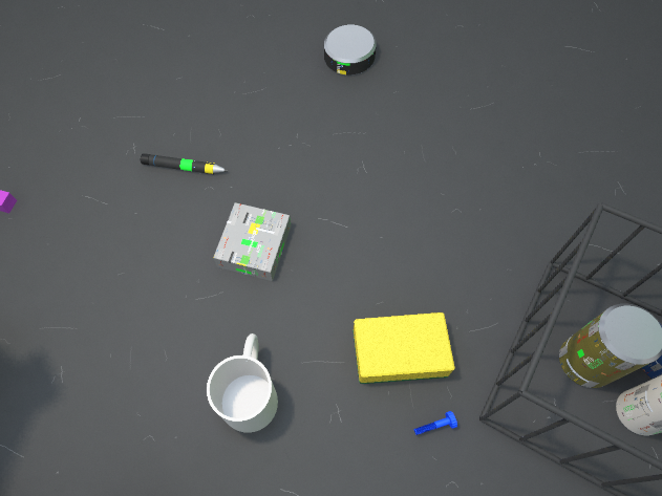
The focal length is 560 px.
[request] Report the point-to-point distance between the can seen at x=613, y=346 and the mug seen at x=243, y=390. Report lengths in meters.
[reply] Estimated: 0.42 m.
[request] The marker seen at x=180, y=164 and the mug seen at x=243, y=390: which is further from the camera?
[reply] That would be the marker.
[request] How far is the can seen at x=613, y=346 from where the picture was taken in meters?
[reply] Around 0.61 m.
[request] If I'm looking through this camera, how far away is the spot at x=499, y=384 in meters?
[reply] It's about 0.69 m away.
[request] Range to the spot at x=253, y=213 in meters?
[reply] Approximately 0.78 m.
